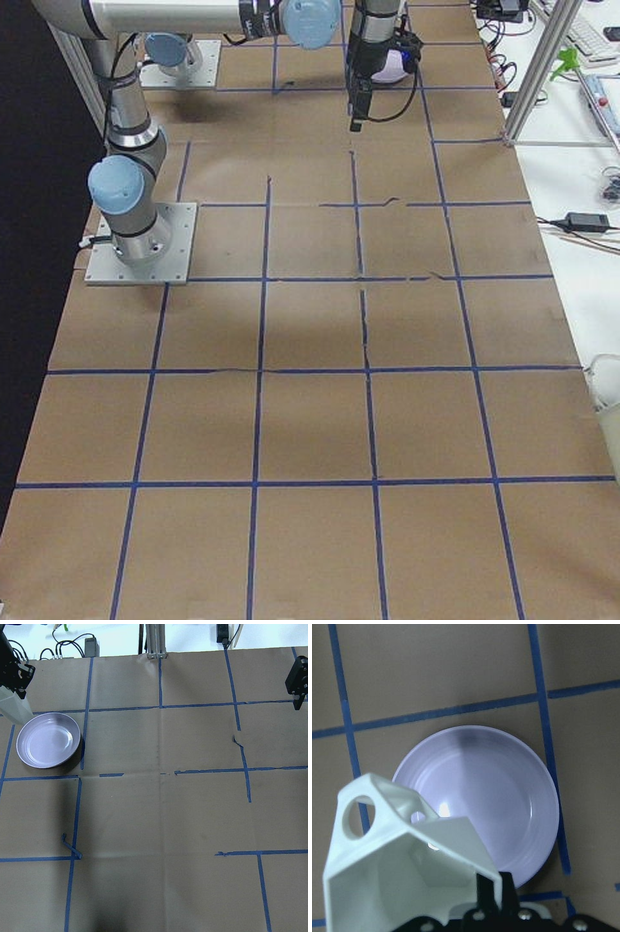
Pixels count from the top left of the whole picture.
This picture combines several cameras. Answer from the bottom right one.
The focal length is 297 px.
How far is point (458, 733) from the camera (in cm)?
34.0
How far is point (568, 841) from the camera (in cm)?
36.2
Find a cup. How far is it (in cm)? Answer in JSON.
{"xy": [395, 868], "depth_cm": 18.4}
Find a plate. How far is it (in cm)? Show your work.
Position in the image: (491, 785)
Edges: (429, 736), (554, 843)
Apparent size = √((554 − 429)² + (843 − 736)²) = 165 px
Real size ≈ 18.8 cm
Distance from the camera = focal length × real size ÷ apparent size = 297 × 18.8 ÷ 165 = 33.8 cm
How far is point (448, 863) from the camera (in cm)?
21.3
